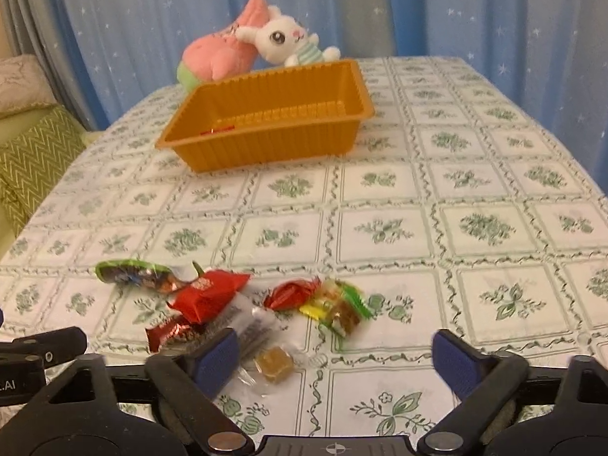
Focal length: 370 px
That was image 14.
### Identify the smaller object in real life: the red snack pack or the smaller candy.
the smaller candy

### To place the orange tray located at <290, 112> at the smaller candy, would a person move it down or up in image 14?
down

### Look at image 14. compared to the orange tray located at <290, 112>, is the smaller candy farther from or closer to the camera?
closer

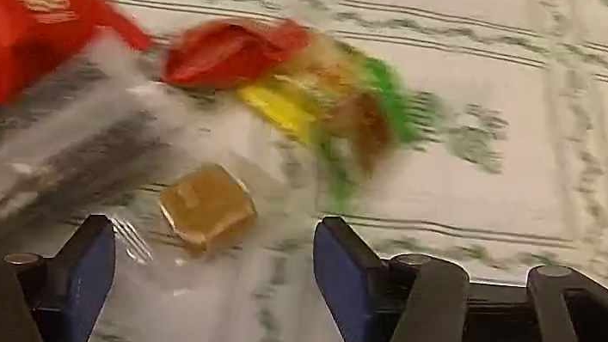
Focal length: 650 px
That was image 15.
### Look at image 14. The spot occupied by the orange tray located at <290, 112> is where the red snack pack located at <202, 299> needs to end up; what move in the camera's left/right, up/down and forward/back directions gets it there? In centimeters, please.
right by 3 cm, up by 25 cm, forward by 30 cm

